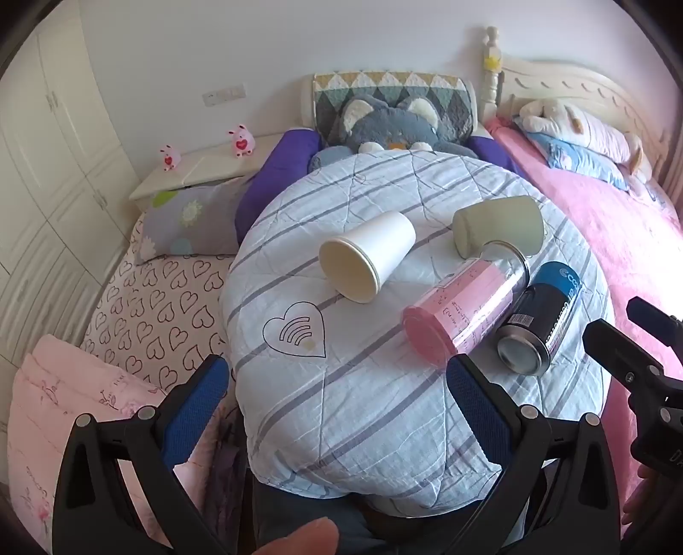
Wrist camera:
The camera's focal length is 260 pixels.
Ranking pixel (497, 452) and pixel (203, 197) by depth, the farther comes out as pixel (203, 197).
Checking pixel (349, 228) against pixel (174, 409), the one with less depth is pixel (174, 409).
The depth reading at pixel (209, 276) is 0.91 m.
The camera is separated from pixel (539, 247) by 0.25 m.
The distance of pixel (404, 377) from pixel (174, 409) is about 0.20 m.
